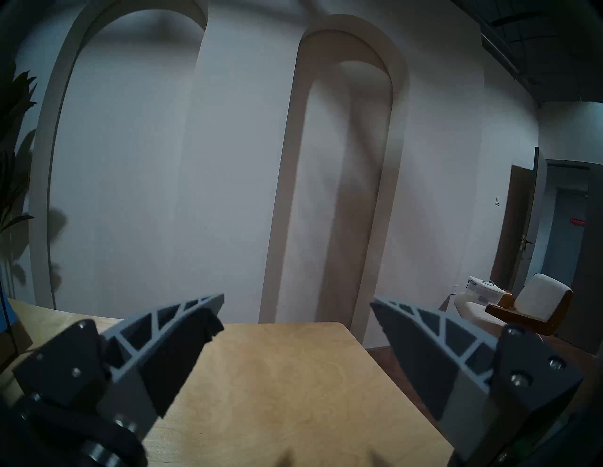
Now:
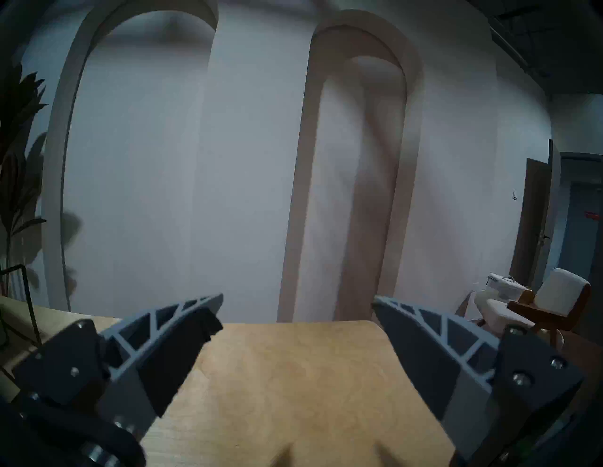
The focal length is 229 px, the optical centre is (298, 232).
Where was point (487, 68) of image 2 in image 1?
[475, 75]
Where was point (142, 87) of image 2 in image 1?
[130, 86]
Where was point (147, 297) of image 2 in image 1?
[132, 294]
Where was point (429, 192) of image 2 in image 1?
[410, 196]
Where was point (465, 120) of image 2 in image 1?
[449, 127]
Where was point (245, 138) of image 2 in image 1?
[230, 139]
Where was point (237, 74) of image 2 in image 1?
[224, 76]
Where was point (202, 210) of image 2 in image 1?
[186, 209]
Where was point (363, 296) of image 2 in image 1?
[345, 296]
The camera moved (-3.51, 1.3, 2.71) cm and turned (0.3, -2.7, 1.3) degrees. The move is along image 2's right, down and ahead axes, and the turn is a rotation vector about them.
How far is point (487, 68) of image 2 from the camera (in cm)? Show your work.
Same point in image 1: (475, 75)
Lens distortion: too large to triangulate
Estimated depth ≈ 148.8 cm
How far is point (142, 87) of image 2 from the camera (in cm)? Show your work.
Same point in image 1: (130, 86)
Lens distortion: too large to triangulate
Estimated depth ≈ 107.8 cm
